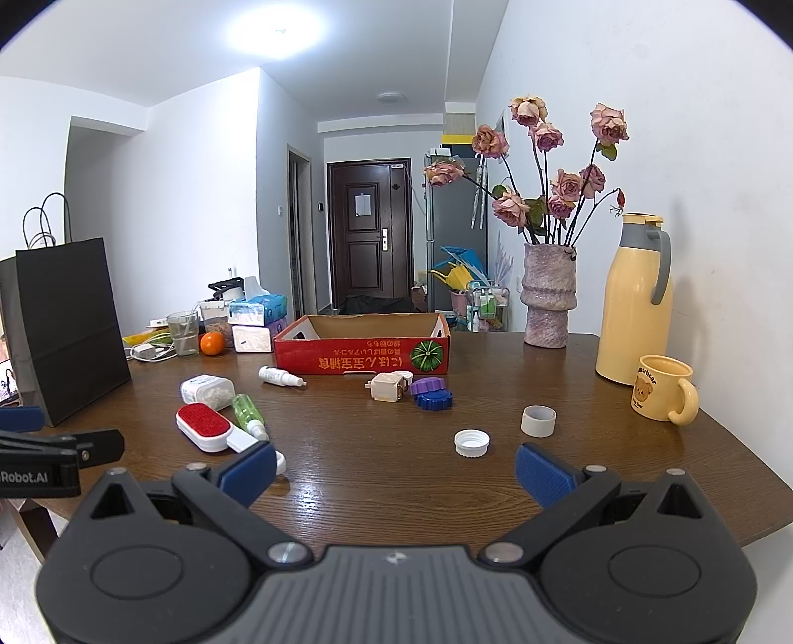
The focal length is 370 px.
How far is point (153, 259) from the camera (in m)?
2.939
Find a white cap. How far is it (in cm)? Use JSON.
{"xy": [472, 442], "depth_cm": 42.3}
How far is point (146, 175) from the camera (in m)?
2.682
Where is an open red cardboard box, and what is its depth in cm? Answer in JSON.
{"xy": [362, 352], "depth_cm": 66.2}
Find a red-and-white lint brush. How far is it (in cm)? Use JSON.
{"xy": [208, 426], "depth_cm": 42.8}
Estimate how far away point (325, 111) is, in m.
3.793
